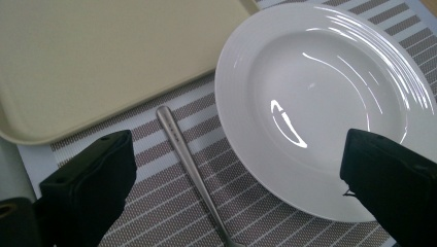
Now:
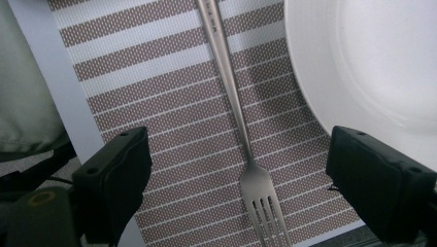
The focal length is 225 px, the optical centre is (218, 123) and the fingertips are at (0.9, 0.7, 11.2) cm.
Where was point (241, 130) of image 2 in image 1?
[213, 213]
